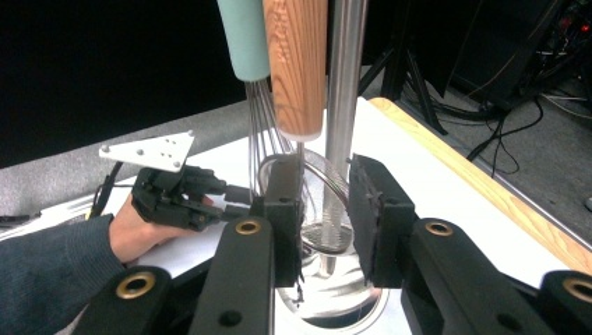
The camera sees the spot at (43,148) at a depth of 1.19m.
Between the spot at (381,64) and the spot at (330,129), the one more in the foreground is the spot at (330,129).
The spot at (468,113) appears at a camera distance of 1.52m.
